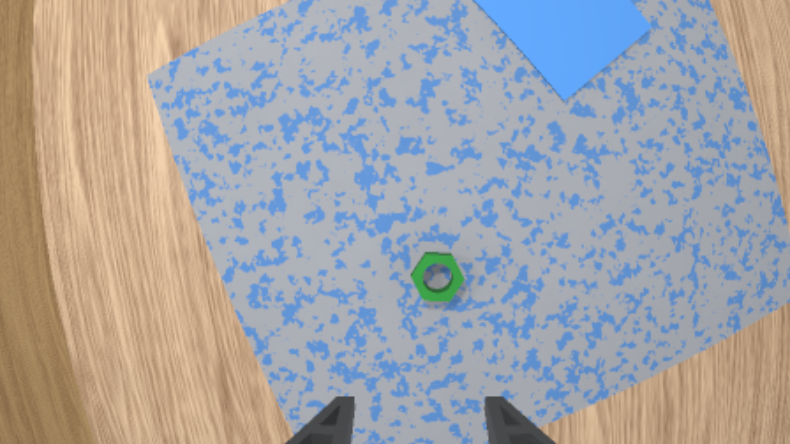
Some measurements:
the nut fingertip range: 222 millimetres
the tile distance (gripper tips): 320 millimetres
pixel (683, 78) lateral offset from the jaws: 211 millimetres to the right
